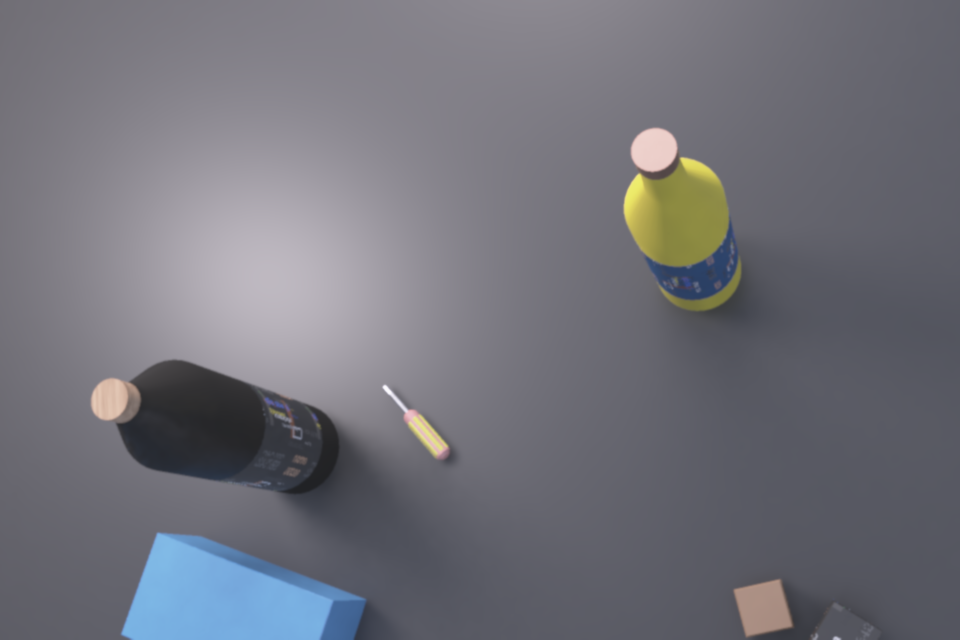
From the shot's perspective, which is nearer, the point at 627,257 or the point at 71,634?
the point at 627,257

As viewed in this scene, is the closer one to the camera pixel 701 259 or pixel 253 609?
pixel 701 259

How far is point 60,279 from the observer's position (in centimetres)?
121.3

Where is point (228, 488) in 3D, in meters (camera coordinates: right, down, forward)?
(-0.248, 0.166, 1.100)

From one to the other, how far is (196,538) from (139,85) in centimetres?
51.2

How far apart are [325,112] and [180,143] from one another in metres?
0.170

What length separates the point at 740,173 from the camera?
1025 millimetres

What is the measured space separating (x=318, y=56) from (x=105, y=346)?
38.0cm

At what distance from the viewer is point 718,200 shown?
0.823 meters

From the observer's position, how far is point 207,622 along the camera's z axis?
3.249 feet

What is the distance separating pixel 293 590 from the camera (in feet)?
3.197

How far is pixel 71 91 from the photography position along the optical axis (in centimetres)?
126.6

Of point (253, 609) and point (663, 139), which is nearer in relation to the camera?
point (663, 139)

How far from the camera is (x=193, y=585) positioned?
1002mm

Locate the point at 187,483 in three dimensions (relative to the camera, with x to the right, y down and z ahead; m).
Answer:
(-0.292, 0.163, 1.114)

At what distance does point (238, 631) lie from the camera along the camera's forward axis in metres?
0.980

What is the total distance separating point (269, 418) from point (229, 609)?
0.605ft
